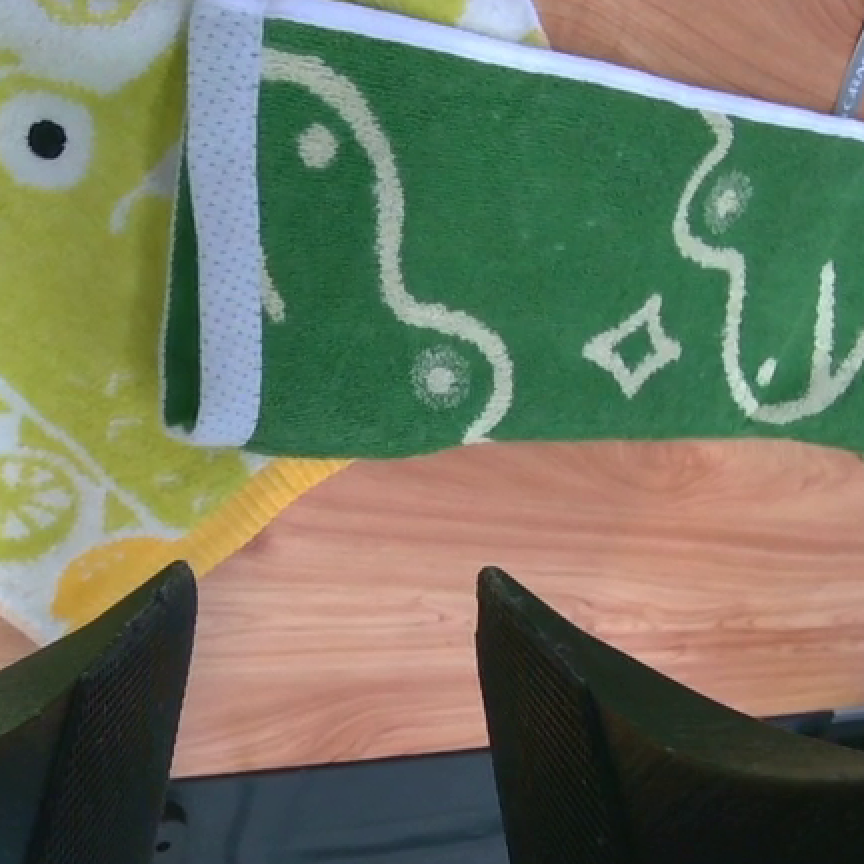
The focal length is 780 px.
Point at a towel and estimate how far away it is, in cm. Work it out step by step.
Pixel: (453, 239)
Opposite edges: (564, 439), (587, 60)
Size in the image = √((587 − 564)² + (439 − 60)²) = 380 px
True size ≈ 12.0 cm
Distance = focal length × true size / size in the image = 780 × 12.0 / 380 = 24.6 cm
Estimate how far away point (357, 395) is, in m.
0.233
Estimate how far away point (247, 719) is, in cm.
31.5
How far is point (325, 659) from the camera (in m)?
0.314
